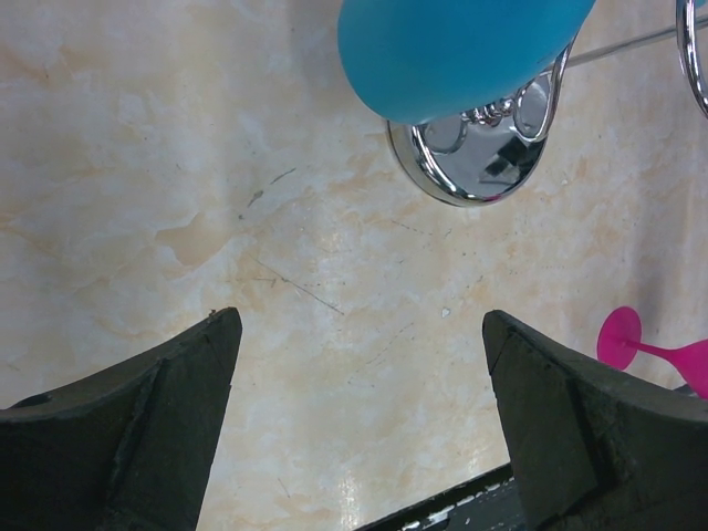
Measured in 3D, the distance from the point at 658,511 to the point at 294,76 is 273 millimetres.
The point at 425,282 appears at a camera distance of 338 millimetres.
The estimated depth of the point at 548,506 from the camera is 98 millimetres.
